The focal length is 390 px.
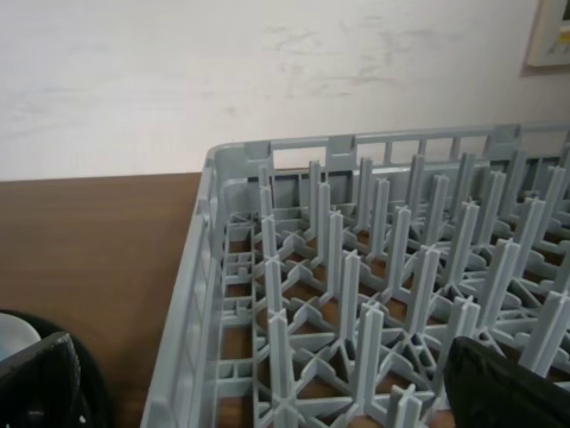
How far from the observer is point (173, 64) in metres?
0.55

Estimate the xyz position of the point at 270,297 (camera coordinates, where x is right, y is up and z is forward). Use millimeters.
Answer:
(-11, -58, 269)

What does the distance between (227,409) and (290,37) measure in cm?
46.7

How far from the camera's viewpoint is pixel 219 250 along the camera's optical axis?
1.196ft

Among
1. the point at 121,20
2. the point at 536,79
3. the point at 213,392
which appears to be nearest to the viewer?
the point at 213,392

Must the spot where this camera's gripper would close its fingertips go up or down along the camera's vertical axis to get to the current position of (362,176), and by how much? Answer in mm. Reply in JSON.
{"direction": "up", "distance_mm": 78}

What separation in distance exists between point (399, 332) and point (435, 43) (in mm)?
420

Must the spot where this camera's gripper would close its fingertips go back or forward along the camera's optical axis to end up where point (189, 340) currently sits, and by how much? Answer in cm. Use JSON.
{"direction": "forward", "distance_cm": 11.9}

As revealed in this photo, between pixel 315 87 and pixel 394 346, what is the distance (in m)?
0.40

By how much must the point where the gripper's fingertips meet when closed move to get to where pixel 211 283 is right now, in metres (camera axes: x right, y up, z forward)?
(-0.049, -0.018, 0.195)

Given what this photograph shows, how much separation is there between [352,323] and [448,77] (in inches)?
16.90

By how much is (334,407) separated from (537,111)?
554mm

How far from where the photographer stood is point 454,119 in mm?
592

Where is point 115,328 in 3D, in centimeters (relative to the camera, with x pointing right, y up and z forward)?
(-15.1, -10.2, 33.4)

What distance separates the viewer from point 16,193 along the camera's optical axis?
1.934 ft

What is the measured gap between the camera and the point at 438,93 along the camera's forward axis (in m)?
0.57

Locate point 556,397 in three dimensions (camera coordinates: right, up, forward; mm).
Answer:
(45, -31, 67)

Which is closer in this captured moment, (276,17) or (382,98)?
(276,17)

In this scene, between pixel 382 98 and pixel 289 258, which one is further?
pixel 382 98

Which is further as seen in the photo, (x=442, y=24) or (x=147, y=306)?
(x=442, y=24)

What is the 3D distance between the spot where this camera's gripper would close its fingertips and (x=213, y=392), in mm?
186

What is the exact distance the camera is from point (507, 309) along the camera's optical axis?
1.070 feet

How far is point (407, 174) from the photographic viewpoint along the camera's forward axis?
18.68 inches

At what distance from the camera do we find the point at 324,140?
45.0cm

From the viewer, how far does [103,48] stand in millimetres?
532

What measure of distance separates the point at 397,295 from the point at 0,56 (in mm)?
628

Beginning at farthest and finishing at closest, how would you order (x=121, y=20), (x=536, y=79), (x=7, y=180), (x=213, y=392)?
1. (x=7, y=180)
2. (x=536, y=79)
3. (x=121, y=20)
4. (x=213, y=392)
